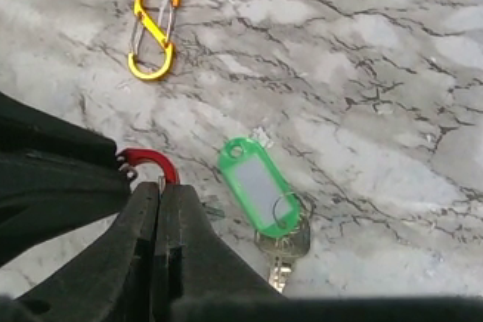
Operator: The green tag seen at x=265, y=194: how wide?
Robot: 23 millimetres
